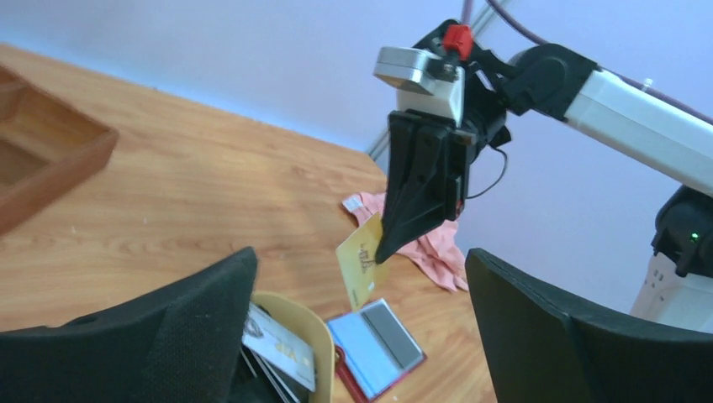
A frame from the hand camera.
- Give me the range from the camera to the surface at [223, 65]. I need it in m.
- 0.641 m
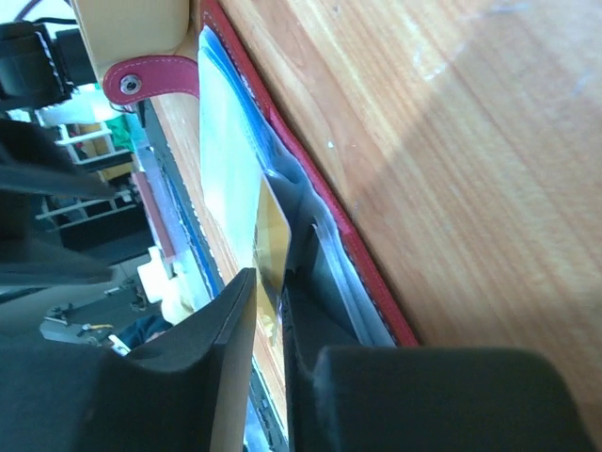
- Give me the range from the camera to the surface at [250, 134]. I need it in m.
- 0.125 m
